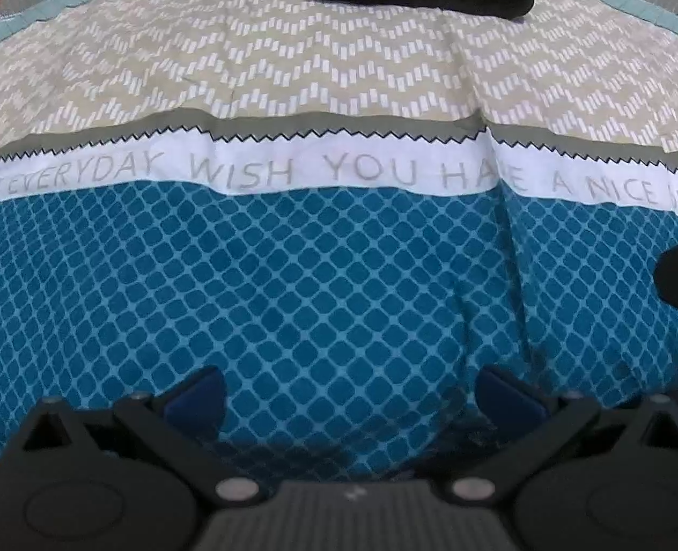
The spot at [416, 415] lies at roughly 0.167 metres from the camera.
Of the spot at [281, 54] and the spot at [214, 283], the camera is farther from the spot at [281, 54].
The distance from the camera to the spot at [650, 145] exceeds that to the spot at [608, 384] by 0.067 metres.
In camera coordinates, the spot at [255, 168] has a depth of 0.228 metres.
